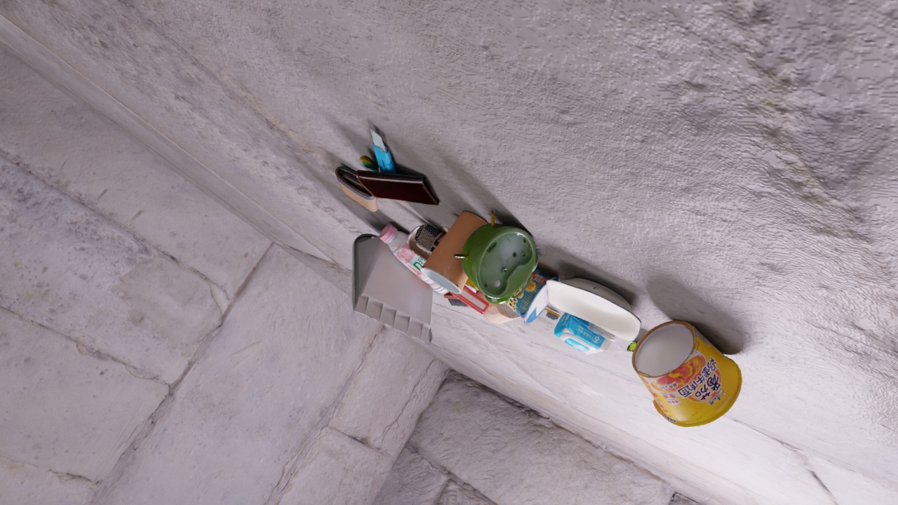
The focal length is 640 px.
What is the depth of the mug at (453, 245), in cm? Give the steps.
Opposite edges: (479, 216), (438, 284)
Actual span ≈ 13.3 cm
Span in the image = √((479 − 438)² + (284 − 216)²) = 79 px
Depth = focal length × actual span ÷ span in the image = 640 × 13.3 ÷ 79 = 107.7 cm
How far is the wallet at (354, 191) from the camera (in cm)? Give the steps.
Opposite edges: (338, 166), (373, 212)
Actual span ≈ 11.3 cm
Span in the image = √((373 − 338)² + (212 − 166)²) = 58 px
Depth = focal length × actual span ÷ span in the image = 640 × 11.3 ÷ 58 = 124.7 cm
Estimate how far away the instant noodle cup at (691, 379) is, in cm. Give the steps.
Opposite edges: (650, 329), (720, 417)
Actual span ≈ 17.1 cm
Span in the image = √((720 − 650)² + (417 − 329)²) = 112 px
Depth = focal length × actual span ÷ span in the image = 640 × 17.1 ÷ 112 = 97.7 cm
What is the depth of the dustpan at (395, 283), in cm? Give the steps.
Opposite edges: (359, 235), (429, 343)
Actual span ≈ 30.1 cm
Span in the image = √((429 − 359)² + (343 − 235)²) = 129 px
Depth = focal length × actual span ÷ span in the image = 640 × 30.1 ÷ 129 = 149.3 cm
